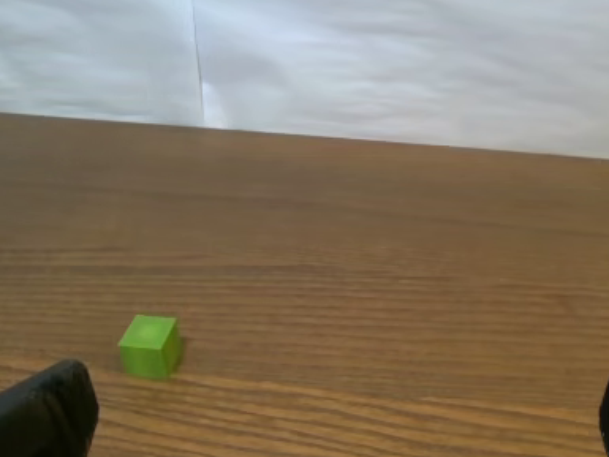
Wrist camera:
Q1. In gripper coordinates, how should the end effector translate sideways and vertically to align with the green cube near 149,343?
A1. 11.8cm to the left, 12.6cm down.

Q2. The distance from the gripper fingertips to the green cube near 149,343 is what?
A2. Roughly 23.5cm.

